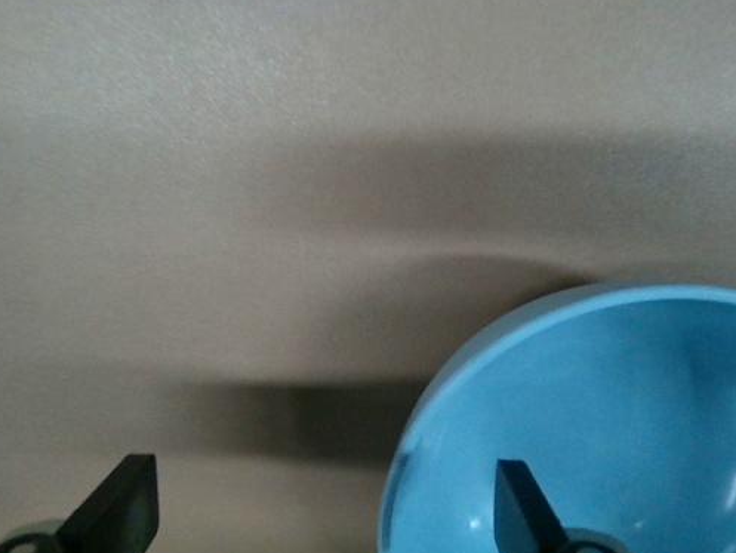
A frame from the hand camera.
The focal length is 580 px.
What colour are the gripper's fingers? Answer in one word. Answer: Black
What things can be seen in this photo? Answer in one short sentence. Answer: A blue bowl and two black gripper fingers are in view over a plain greyish-beige surface.
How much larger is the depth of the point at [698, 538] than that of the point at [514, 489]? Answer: 2.2 inches
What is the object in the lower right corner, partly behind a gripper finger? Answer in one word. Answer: Bowl
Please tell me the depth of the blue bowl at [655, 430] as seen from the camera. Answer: 7.5 inches
